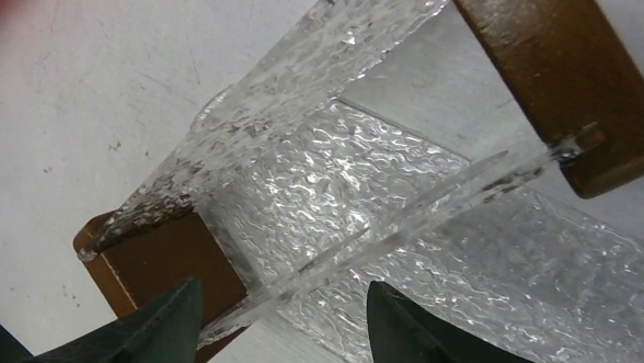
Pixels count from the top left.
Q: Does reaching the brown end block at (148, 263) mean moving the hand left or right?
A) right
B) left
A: B) left
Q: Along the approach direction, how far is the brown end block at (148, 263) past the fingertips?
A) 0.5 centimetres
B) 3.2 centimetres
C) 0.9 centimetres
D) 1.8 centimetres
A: B) 3.2 centimetres
